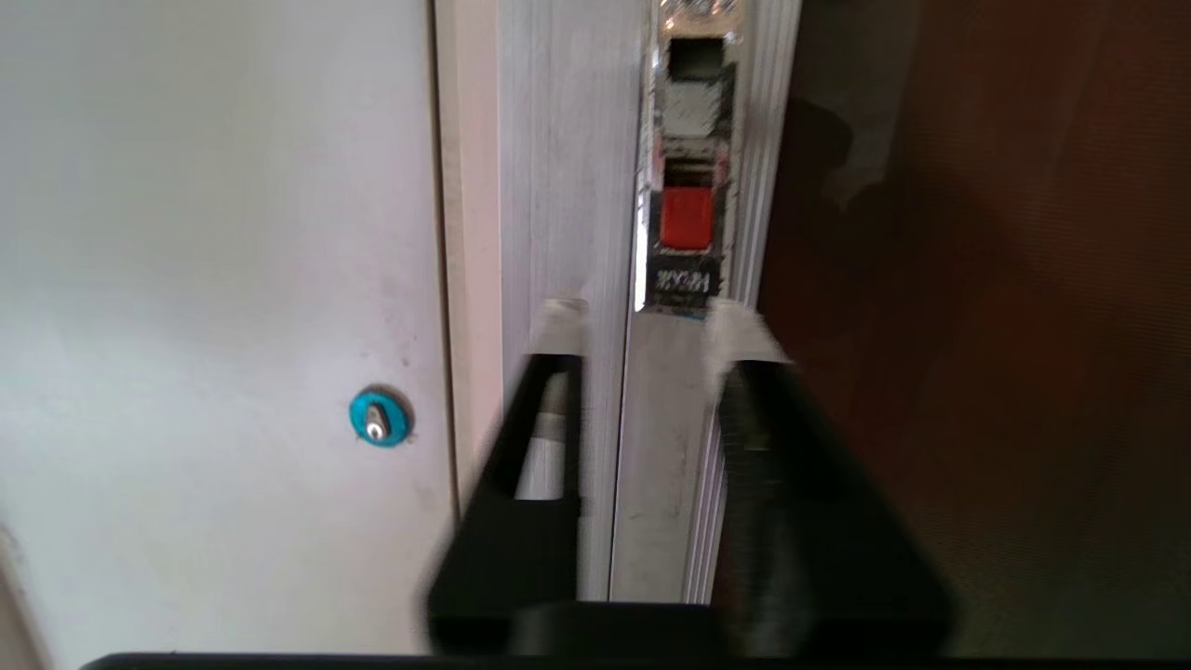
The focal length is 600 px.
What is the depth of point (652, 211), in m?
0.133
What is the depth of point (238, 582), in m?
0.553
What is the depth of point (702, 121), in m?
0.127
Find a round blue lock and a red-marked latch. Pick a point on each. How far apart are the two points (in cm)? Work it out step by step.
Round blue lock: pixel (380, 417), depth ~ 46.1 cm
Red-marked latch: pixel (687, 217), depth ~ 13.1 cm
Difference across the image ~ 20.6 cm
Depth difference = 46.1 - 13.1 = 33.0 cm
Distance = sqrt(difference across the image**2 + depth difference**2) = sqrt(20.6**2 + 33.0**2) = 38.9 cm
